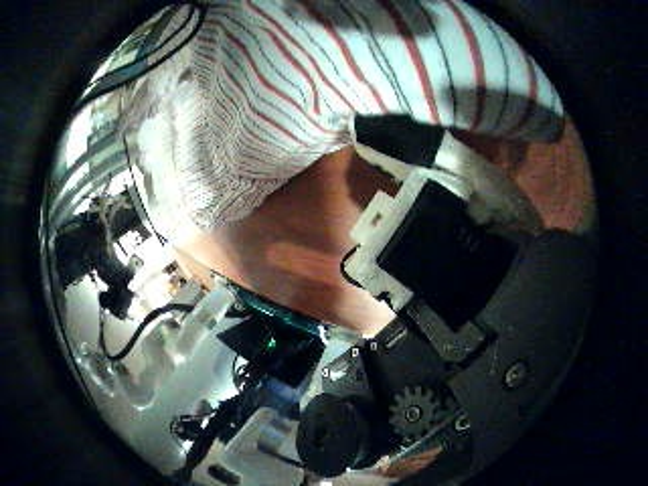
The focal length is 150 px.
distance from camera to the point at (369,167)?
0.077 m

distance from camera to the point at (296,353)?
0.434 m

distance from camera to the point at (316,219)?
0.112 m

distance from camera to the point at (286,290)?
0.198 m

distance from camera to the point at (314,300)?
0.181 m

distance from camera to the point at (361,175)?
0.082 m

